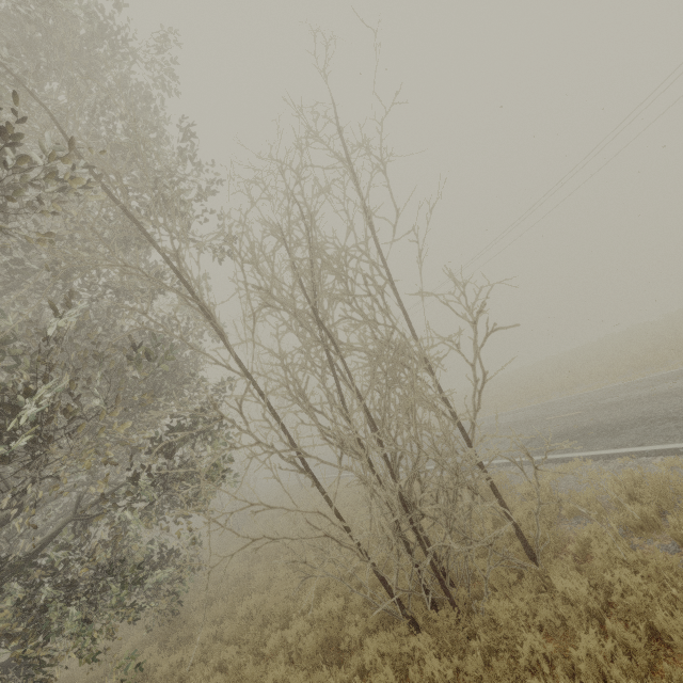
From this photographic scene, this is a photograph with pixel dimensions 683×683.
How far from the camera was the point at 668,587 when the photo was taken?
4.45 meters

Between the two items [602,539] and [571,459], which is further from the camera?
[571,459]

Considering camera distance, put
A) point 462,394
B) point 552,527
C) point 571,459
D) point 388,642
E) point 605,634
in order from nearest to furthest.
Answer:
1. point 605,634
2. point 388,642
3. point 552,527
4. point 571,459
5. point 462,394

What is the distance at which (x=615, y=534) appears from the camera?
5.78m

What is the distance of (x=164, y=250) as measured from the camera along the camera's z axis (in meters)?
5.97

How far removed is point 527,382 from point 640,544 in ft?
78.1

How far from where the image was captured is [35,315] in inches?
309

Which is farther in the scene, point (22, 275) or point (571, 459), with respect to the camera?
point (571, 459)

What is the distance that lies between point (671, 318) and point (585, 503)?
26101 millimetres

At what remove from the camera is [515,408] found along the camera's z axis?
67.1 ft

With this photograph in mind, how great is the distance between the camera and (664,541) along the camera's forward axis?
17.6 ft

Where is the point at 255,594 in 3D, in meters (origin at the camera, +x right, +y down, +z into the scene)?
(-2.39, 7.04, 9.48)

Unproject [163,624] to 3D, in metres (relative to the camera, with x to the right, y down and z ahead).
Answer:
(-5.29, 8.44, 10.17)

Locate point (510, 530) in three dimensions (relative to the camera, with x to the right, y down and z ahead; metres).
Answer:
(3.59, 4.02, 7.24)

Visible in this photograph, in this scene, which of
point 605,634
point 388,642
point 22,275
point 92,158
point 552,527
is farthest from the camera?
point 22,275

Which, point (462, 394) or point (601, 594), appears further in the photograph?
point (462, 394)

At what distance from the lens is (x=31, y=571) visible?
695cm

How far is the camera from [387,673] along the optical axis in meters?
4.80

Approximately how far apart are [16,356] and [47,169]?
292 centimetres

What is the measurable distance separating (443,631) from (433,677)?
2.55ft

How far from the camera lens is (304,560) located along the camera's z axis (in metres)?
6.14

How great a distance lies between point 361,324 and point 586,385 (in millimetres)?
17364
